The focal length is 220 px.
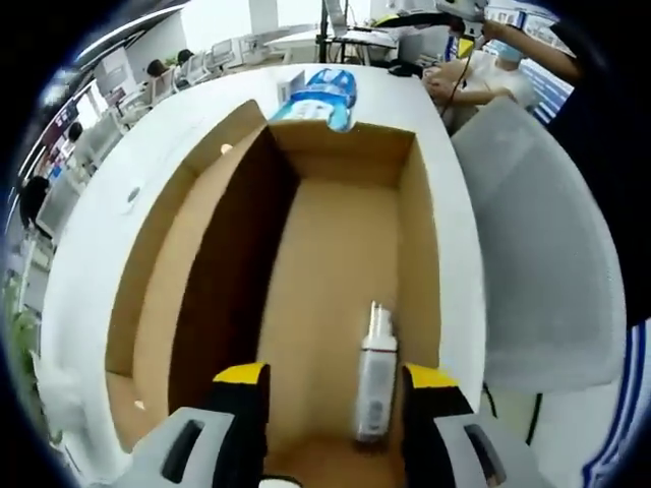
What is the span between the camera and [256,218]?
0.639 ft

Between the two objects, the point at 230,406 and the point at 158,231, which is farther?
the point at 158,231

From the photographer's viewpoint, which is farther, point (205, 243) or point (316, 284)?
point (316, 284)

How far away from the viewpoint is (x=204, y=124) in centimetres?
34.5

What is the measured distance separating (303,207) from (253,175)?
77 mm

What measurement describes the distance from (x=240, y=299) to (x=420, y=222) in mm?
166

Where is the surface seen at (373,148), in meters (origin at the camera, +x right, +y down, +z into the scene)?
(0.039, -0.125, 0.200)

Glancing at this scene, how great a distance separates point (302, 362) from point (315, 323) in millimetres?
38

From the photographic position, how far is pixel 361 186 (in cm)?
25.6

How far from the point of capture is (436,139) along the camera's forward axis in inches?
12.43

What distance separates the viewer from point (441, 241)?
9.09 inches

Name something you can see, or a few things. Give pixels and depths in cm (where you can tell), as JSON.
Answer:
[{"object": "grey chair", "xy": [539, 254]}, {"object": "white spray bottle", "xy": [374, 381], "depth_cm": 14.5}, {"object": "brown shoe box", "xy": [336, 254], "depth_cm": 21.9}, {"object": "white table", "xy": [102, 203]}]

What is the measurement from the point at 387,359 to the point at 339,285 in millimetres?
85

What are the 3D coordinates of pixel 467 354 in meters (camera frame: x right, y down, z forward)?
(0.136, 0.091, 0.182)

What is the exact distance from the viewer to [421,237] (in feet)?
0.51

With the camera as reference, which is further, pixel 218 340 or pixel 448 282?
pixel 448 282

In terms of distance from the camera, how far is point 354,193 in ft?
0.82

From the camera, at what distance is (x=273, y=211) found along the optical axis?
0.23 meters
